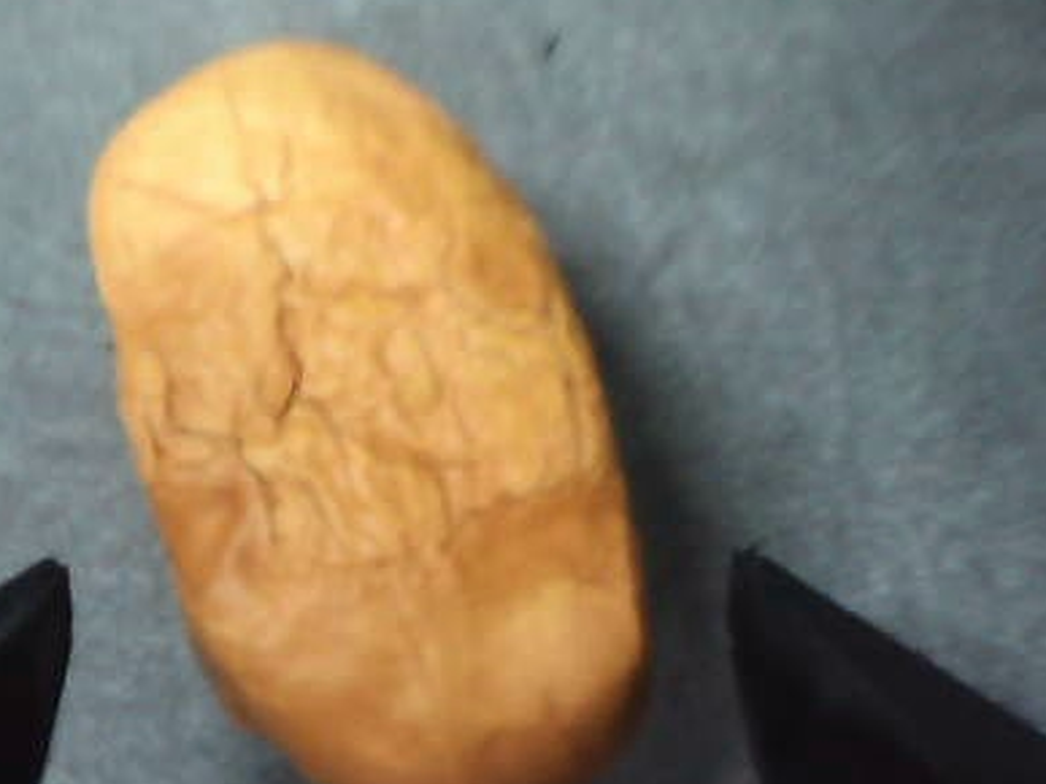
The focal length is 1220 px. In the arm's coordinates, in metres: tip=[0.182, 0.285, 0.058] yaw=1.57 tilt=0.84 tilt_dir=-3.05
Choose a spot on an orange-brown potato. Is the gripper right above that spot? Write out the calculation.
Orange-brown potato: at (363, 420)
Going straight down, the gripper lands at: (406, 596)
Gap right in the image ≈ -0.003 m
Gap up in the image ≈ 0.015 m
Image right, in the arm's axes = (cos(yaw), sin(yaw)) = (cos(1.57), sin(1.57)) = (0.001, 1.000)
Image up, in the arm's axes = (-sin(yaw), cos(yaw)) = (-1.000, 0.001)
Move = gap right * image right + gap up * image up = -0.003 * (0.001, 1.000) + 0.015 * (-1.000, 0.001) = (-0.015, -0.003) m
Goal = tip + move = (0.182, 0.285) + (-0.015, -0.003) = (0.167, 0.282) m
Length of the move = sqrt((-0.015)^2 + (-0.003)^2) = 0.015 m
Lined up (within 0.02 m)? 0.015 < 0.02, so yes
